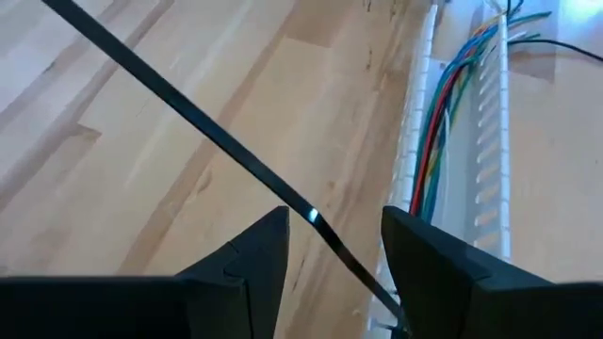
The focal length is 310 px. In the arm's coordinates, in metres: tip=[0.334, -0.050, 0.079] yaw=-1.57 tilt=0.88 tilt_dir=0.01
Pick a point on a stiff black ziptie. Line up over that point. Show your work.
Stiff black ziptie: pixel (302, 207)
Spot straight below the gripper: (323, 275)
Gap right in the image ~ -0.011 m
Gap up in the image ~ 0.042 m
Image right, in the arm's axes = (cos(yaw), sin(yaw)) = (cos(-1.57), sin(-1.57)) = (0.001, -1.000)
Image up, in the arm's axes = (-sin(yaw), cos(yaw)) = (1.000, 0.001)
Move = gap right * image right + gap up * image up = -0.011 * (0.001, -1.000) + 0.042 * (1.000, 0.001) = (0.042, 0.011) m
Goal = tip + move = (0.334, -0.050) + (0.042, 0.011) = (0.376, -0.039) m
Distance to move = sqrt(0.042**2 + 0.011**2) = 0.043 m
Lined up to begin with (within 0.02 m)? 0.043 >= 0.02, so no
